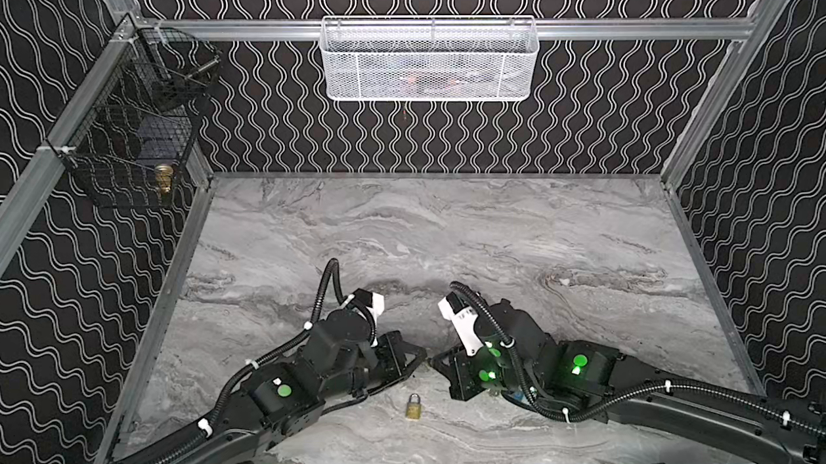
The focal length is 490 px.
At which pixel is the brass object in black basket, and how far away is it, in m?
(163, 170), 0.824 m
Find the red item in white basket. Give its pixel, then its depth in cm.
(413, 78), 97.3 cm
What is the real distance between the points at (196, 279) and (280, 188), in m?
0.29
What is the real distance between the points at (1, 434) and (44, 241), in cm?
26.5
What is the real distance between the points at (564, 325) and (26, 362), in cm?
89.1
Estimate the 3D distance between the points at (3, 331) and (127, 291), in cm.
28.2
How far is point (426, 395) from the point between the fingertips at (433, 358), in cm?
15.2
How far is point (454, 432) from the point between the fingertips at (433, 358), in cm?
17.4
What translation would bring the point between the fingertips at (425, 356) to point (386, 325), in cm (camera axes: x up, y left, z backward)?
0.8, 7.1, -20.7
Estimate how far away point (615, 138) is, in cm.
117.8
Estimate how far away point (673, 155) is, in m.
1.20
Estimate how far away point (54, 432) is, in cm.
75.0
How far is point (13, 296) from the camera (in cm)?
67.6
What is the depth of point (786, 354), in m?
0.87
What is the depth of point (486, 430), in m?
0.84
